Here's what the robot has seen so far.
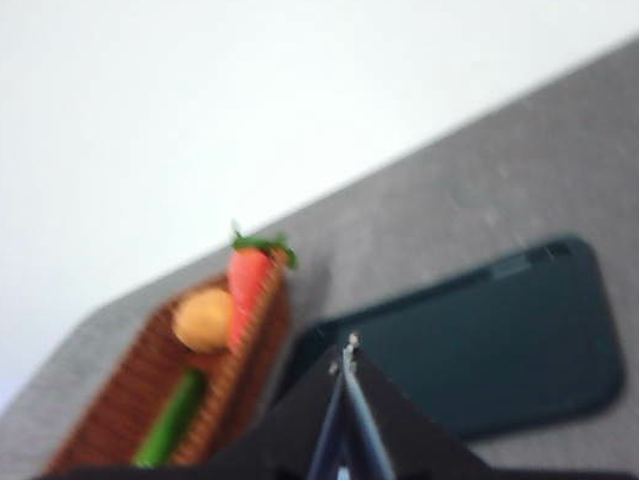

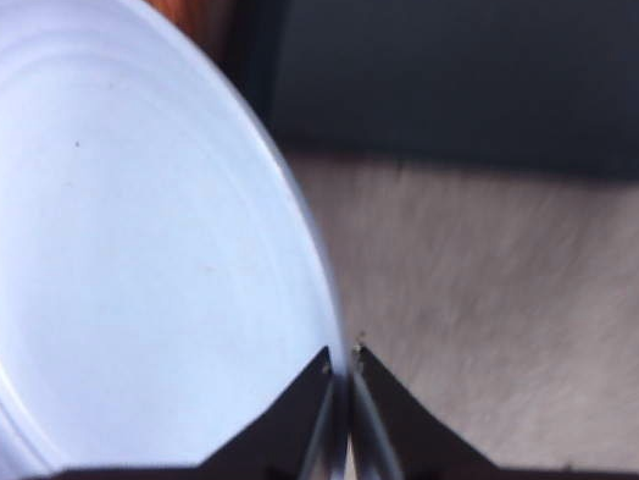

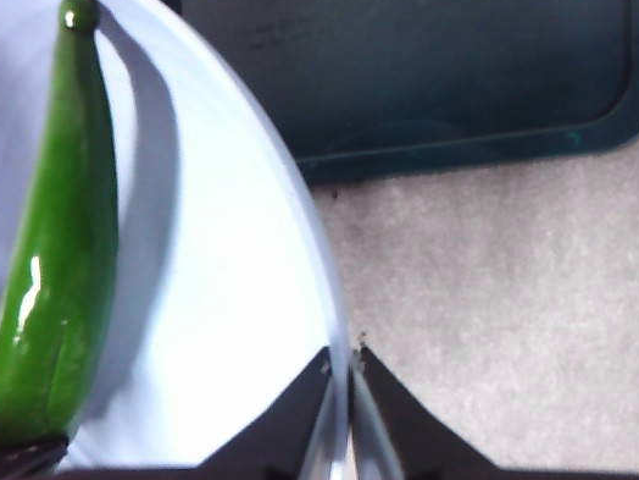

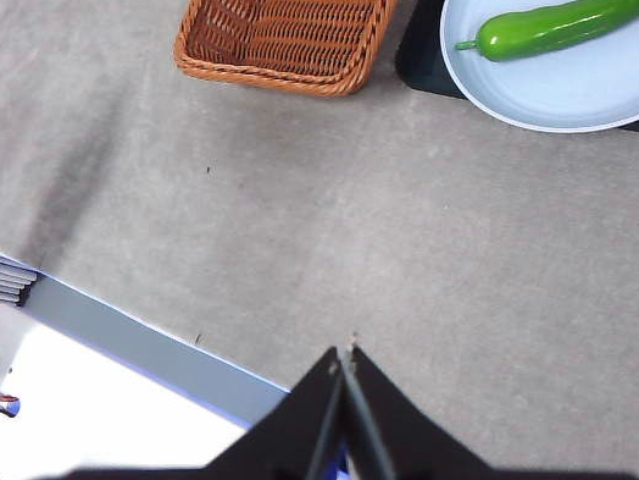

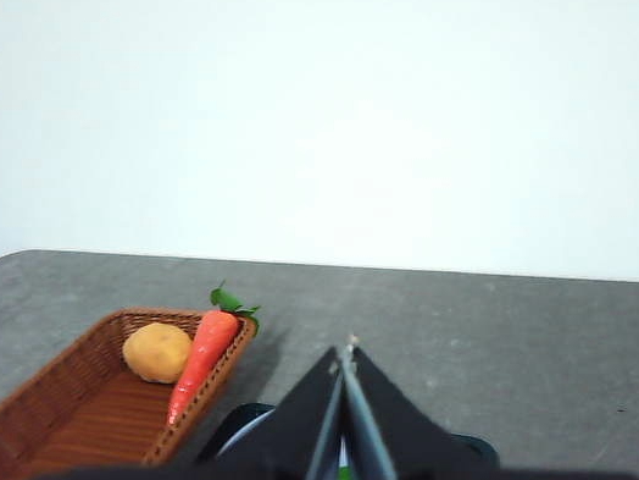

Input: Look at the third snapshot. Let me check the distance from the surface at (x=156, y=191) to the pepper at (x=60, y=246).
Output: I'd say 3.1 centimeters.
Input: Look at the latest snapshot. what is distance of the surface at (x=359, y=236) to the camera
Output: The depth is 85.4 centimeters.
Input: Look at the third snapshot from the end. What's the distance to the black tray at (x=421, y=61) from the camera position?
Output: The depth is 22.8 centimeters.
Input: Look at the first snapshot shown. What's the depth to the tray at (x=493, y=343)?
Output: About 37.0 centimeters.
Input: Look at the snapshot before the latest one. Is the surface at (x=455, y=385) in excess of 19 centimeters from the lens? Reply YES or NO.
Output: YES
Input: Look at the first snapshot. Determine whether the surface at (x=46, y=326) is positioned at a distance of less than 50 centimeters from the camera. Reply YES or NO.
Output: NO
